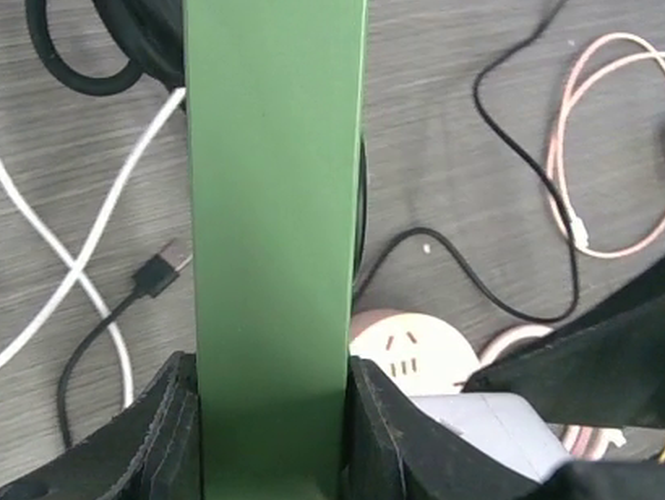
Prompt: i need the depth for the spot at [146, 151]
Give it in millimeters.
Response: 295

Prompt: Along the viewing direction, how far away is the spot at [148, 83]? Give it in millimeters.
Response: 296

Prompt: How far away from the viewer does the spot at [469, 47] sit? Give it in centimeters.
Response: 38.5

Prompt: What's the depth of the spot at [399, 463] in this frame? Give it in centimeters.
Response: 8.2

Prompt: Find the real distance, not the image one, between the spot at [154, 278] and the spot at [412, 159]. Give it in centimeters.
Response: 16.1

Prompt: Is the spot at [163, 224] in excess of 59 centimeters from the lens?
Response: nope

